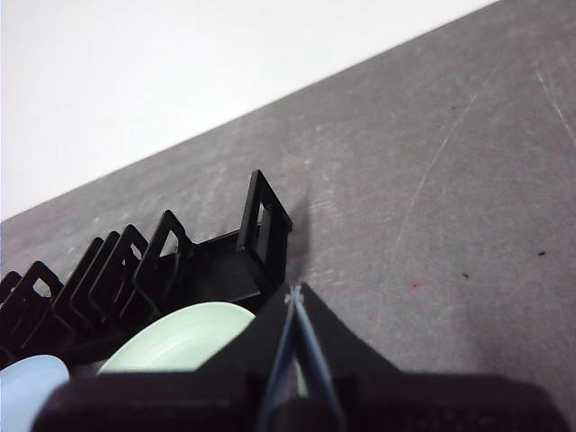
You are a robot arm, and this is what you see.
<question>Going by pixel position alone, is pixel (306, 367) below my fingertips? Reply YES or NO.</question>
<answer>YES</answer>
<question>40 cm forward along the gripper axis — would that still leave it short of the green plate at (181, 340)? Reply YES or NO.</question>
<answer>NO</answer>
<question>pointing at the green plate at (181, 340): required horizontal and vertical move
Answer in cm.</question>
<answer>9.1 cm left / 14.0 cm down</answer>
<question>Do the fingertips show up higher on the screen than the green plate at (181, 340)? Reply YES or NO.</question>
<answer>YES</answer>
